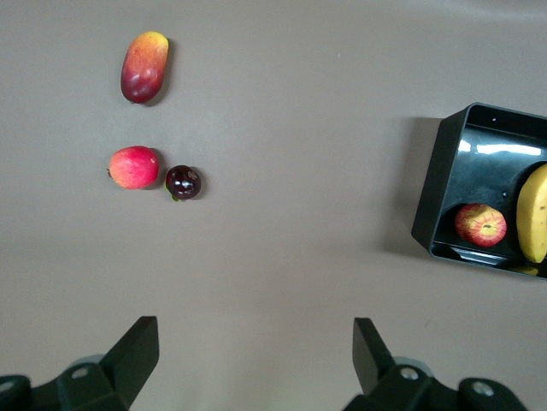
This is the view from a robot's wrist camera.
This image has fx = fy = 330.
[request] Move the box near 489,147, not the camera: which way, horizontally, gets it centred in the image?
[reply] left
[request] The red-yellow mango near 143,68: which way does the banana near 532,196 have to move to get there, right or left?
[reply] left
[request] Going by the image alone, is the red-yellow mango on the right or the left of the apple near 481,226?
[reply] left
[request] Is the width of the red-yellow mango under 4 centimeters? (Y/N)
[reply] N.
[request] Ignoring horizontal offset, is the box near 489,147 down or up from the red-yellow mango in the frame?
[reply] down
